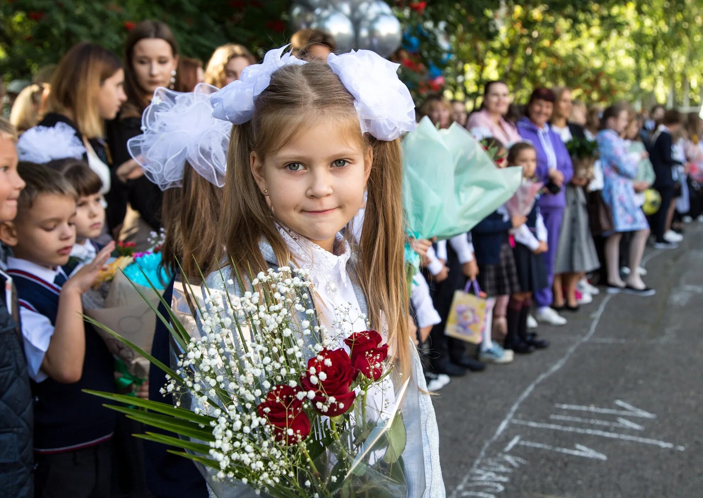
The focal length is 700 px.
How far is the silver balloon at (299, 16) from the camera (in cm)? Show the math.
Edge pixels: (298, 2), (298, 29)
Actual span: about 24.3 cm
Span in pixels = 29 - 2 = 27 px
Depth = focal length * actual span / span in pixels = 700 * 24.3 / 27 = 630.0 cm
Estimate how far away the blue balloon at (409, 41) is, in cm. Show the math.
Edge pixels: (409, 32), (409, 52)
Actual span: about 21.5 cm
Span in pixels = 52 - 32 = 20 px
Depth = focal length * actual span / span in pixels = 700 * 21.5 / 20 = 752.5 cm
